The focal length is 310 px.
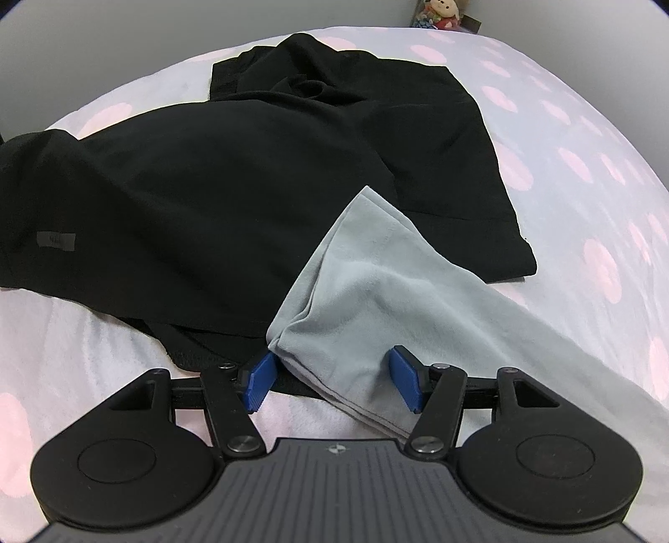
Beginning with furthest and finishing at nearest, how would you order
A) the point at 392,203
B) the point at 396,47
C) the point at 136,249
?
the point at 396,47 > the point at 392,203 > the point at 136,249

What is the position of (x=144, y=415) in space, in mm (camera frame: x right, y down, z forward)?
(-48, 34, 63)

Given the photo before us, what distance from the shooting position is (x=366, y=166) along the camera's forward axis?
0.625ft

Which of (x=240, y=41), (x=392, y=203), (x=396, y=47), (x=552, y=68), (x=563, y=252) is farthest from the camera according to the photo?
(x=552, y=68)

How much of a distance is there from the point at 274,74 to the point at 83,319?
26.0 centimetres

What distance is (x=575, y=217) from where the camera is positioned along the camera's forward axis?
25.8 cm

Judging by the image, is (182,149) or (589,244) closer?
(182,149)

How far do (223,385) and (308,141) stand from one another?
15.6 cm

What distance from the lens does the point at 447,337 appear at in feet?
0.501

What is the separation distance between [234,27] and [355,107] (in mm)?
1141

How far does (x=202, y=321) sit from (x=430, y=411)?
0.113 m

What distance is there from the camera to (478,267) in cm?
19.2

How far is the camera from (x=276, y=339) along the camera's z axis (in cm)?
13.8

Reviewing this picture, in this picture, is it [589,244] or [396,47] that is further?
[396,47]

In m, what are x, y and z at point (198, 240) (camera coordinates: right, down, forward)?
(-0.068, -0.019, 0.143)

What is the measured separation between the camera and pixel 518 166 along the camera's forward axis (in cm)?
27.4

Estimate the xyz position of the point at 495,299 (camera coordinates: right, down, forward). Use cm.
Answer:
(9.8, 1.3, 17.6)

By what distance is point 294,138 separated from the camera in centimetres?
18.4

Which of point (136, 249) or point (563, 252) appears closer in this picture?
point (136, 249)

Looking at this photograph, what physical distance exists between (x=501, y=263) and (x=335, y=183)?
12.5cm

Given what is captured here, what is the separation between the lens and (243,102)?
189 millimetres

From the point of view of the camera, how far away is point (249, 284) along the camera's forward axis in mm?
147
